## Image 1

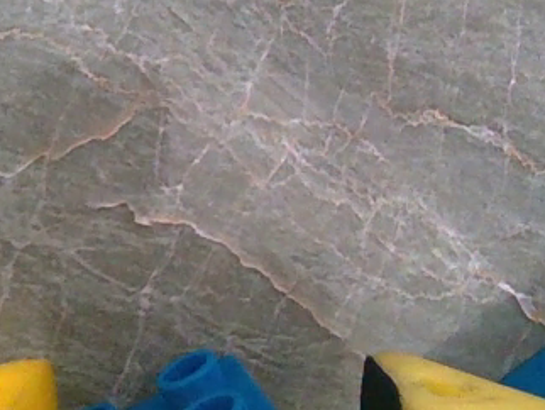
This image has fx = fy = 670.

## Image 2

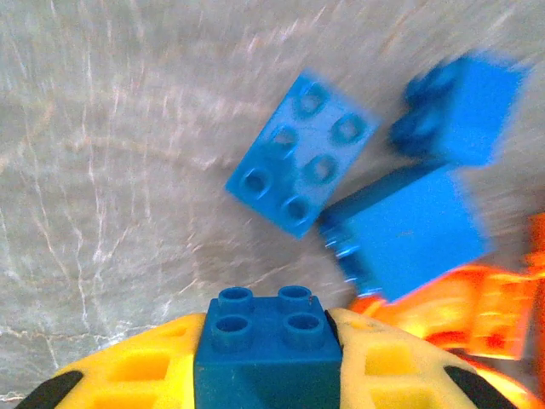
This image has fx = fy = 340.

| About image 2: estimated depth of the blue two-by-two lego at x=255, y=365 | 6.7 cm. |
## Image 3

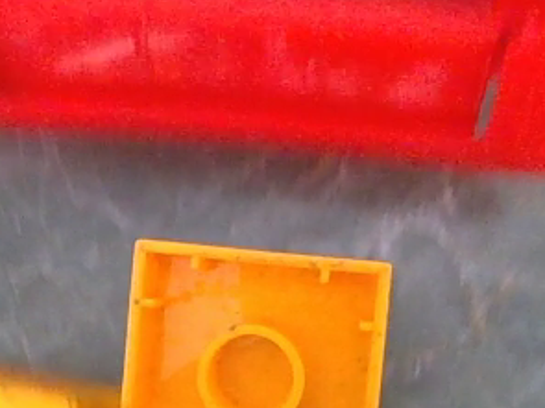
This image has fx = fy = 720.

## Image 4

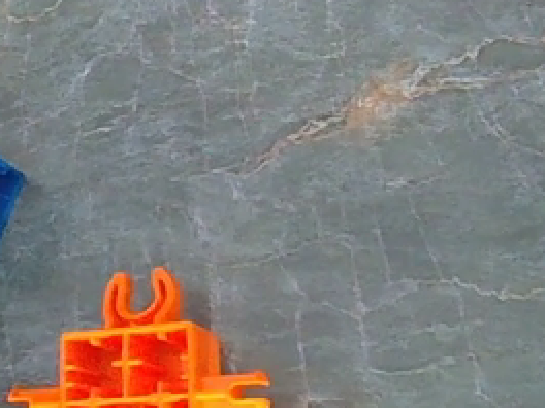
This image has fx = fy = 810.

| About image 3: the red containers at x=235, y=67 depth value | 12.8 cm. |
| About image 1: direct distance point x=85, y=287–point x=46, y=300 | 0.6 cm. |
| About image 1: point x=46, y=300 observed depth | 9.8 cm. |
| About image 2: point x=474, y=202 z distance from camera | 13.8 cm. |
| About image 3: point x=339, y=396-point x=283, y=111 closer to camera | Point x=339, y=396. |
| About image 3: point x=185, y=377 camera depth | 9.0 cm. |
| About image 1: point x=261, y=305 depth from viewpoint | 10.8 cm. |
